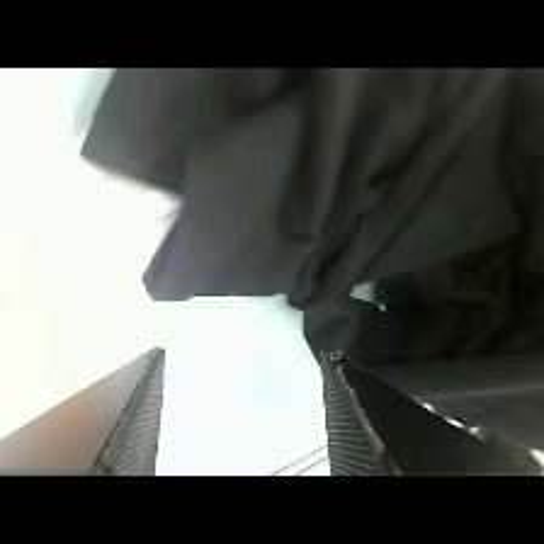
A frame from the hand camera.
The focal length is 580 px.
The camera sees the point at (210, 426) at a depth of 30.6cm.
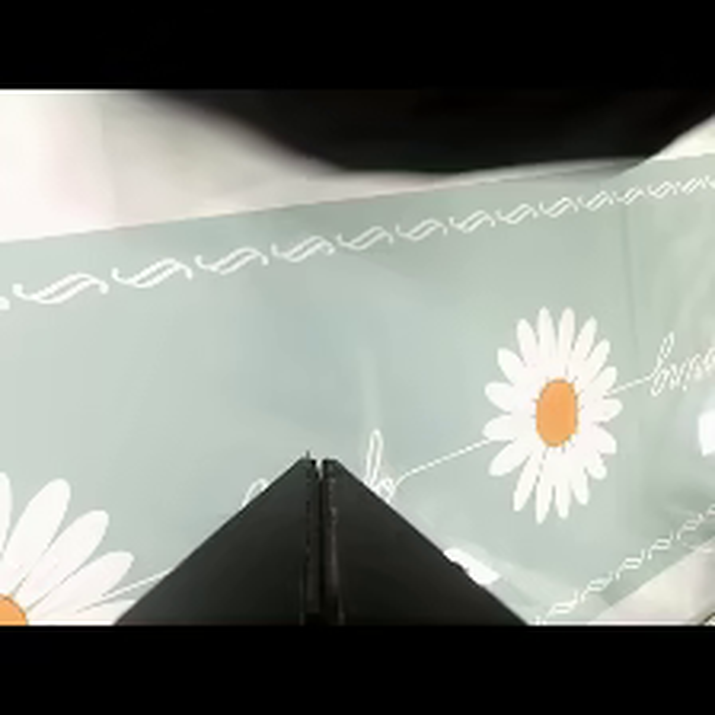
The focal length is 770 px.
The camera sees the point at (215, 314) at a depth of 30.5cm.
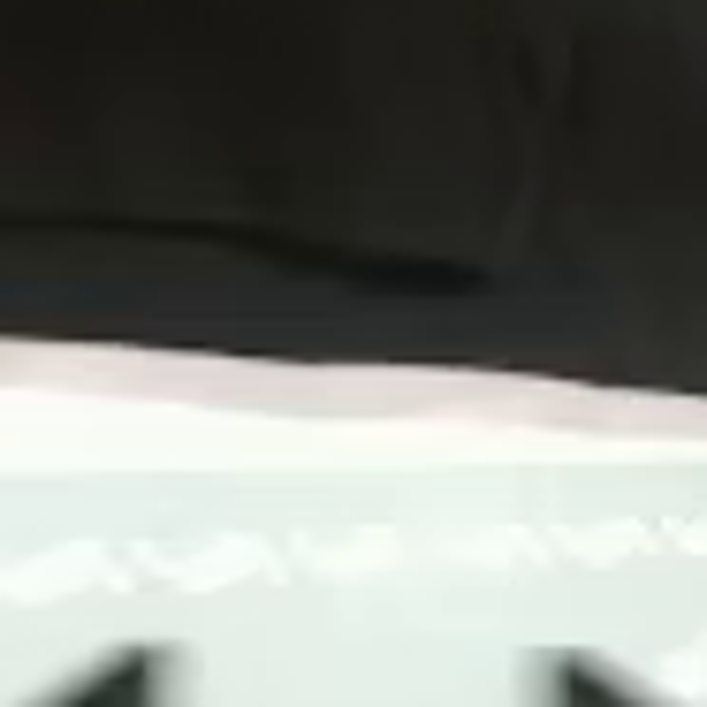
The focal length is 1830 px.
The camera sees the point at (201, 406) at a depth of 33.2cm.
